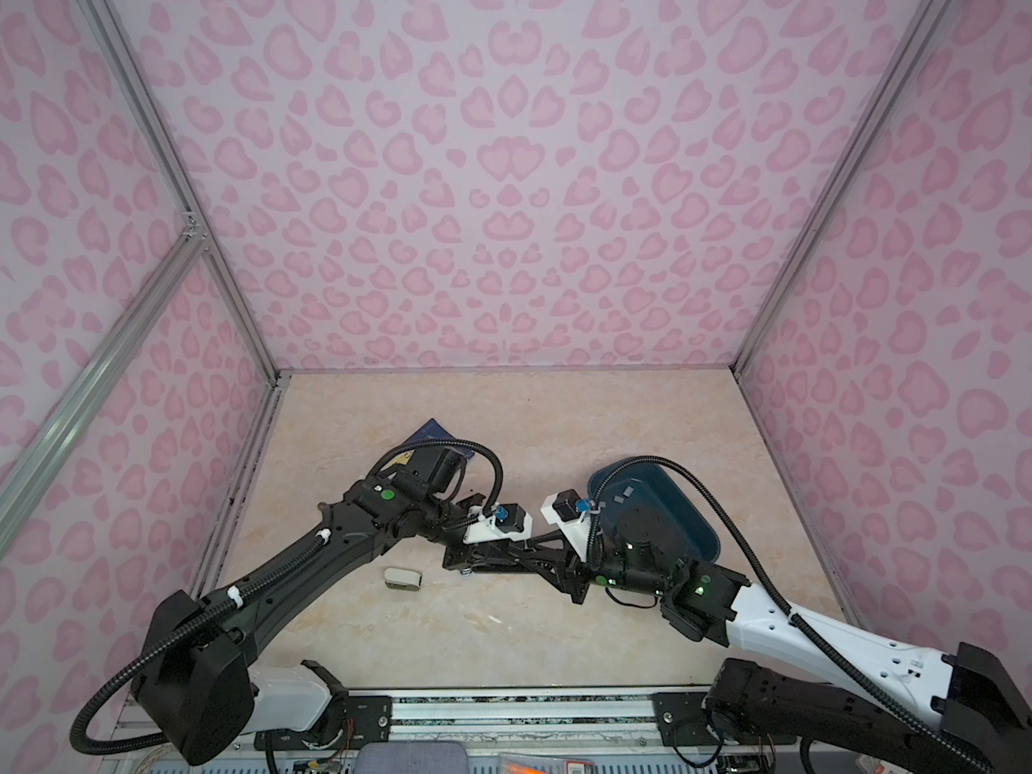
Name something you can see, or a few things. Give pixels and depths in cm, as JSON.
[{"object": "aluminium base rail", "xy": [615, 729], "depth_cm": 74.7}, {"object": "aluminium diagonal frame bar", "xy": [176, 261], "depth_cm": 86.8}]
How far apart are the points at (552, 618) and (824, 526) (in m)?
0.603
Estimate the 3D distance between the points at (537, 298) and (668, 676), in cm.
77.7
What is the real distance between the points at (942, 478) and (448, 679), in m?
0.829
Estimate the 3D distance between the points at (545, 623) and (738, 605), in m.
0.379
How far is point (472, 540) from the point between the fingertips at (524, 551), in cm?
10.8
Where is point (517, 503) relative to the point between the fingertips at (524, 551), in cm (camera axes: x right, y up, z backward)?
-1.8, 9.2, 10.5
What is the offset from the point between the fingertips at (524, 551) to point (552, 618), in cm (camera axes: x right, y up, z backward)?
5.9, -14.9, -11.8
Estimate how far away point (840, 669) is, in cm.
45.8
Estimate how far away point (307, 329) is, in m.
1.179
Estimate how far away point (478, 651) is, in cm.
81.8
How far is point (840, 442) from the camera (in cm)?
94.4
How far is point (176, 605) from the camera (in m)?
0.429
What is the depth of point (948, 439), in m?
0.733
